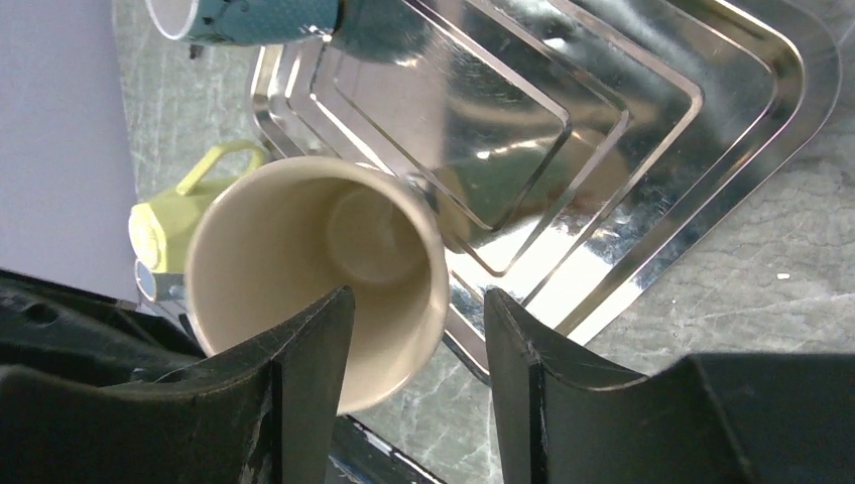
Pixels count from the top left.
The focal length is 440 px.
(1) Please estimate the fingertips' distance from the blue mug at [206, 22].
a. 12.2 cm
b. 21.6 cm
Solution: b
(2) Which is closer to the end-of-arm tool, the yellow mug at [164, 217] or the metal tray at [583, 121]?
a. the yellow mug
b. the metal tray
Solution: b
